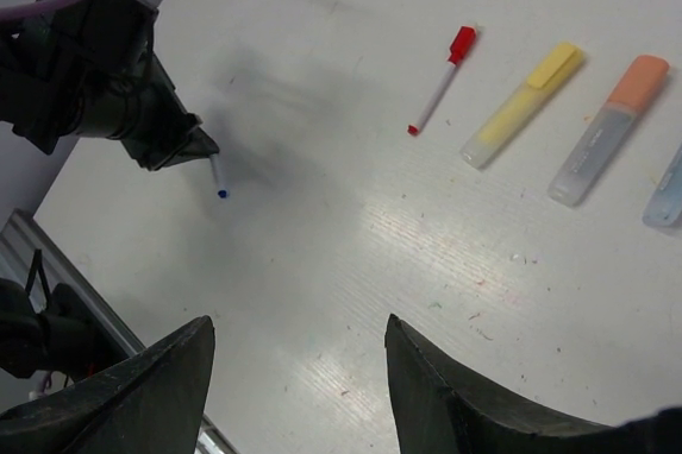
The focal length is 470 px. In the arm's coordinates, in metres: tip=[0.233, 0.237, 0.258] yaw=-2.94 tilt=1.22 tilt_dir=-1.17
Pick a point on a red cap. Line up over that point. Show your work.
Red cap: pixel (462, 44)
Going straight down, the gripper lands at: (466, 377)
Offset right in the image ≈ 0.027 m
Offset up in the image ≈ 0.288 m
Image right, in the arm's axes = (cos(yaw), sin(yaw)) = (cos(-2.94), sin(-2.94)) = (-0.980, -0.200)
Image up, in the arm's axes = (-sin(yaw), cos(yaw)) = (0.200, -0.980)
Move = offset right × image right + offset up × image up = 0.027 × (-0.980, -0.200) + 0.288 × (0.200, -0.980) = (0.031, -0.288) m
New position = tip + move = (0.233, 0.237) + (0.031, -0.288) = (0.264, -0.051) m
Distance to move = √(0.031² + (-0.288)²) = 0.290 m
Already lined up (within 0.02 m)? 0.290 ≥ 0.02, so no
